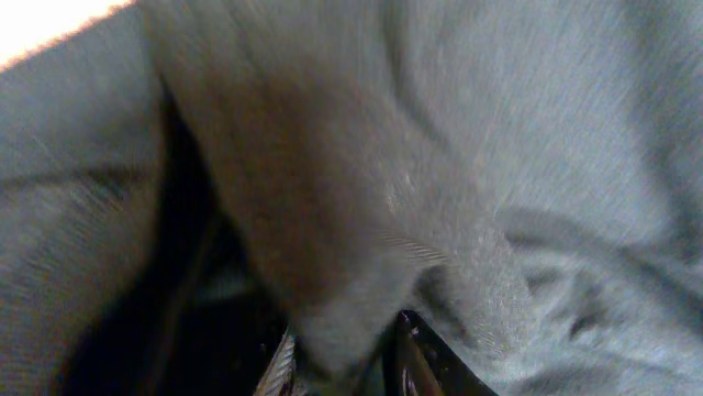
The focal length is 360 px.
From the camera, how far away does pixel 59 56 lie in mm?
92

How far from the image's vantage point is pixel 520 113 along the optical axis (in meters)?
0.125

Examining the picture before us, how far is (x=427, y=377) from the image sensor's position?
64mm

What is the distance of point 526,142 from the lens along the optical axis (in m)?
0.128

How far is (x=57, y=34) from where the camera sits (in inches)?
3.59

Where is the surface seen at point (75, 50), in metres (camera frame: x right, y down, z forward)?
(-0.073, -0.039, 0.093)

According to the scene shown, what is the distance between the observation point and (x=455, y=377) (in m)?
0.060

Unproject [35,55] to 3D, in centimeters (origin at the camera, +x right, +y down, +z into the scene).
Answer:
(-8.1, -3.7, 9.0)

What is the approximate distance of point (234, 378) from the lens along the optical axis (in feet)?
0.192

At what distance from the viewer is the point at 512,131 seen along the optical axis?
0.413ft

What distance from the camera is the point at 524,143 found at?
128 millimetres
